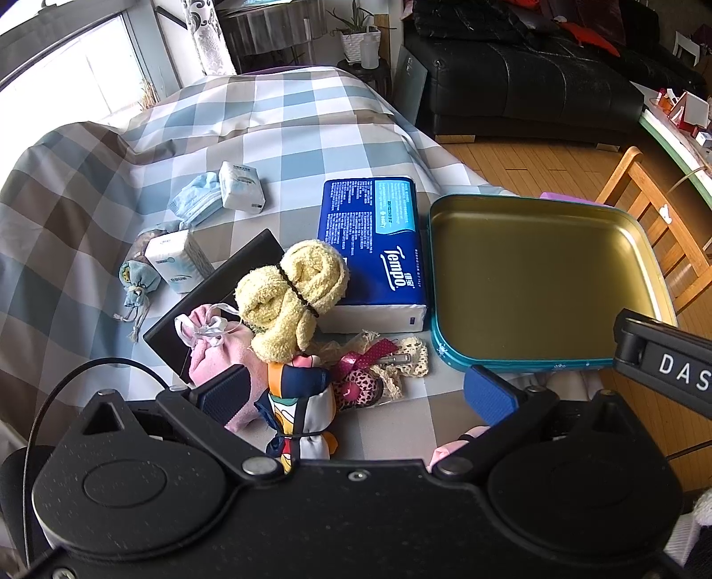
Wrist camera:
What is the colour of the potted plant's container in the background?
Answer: White
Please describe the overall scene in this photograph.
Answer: A black gripper is positioned above a surface covered with a checked cloth, on which there are a package, a shallow metal container, small pouches and rolled fabric items. A wooden chair stands to the right, and a dark sofa rests on a wooden floor in the background. Bright light enters from a window at the upper left.
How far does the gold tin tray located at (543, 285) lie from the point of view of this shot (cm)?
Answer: 31.6
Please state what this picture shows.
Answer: The picture shows a black gripper over a cloth-covered surface holding assorted small household items, with a living area behind it.
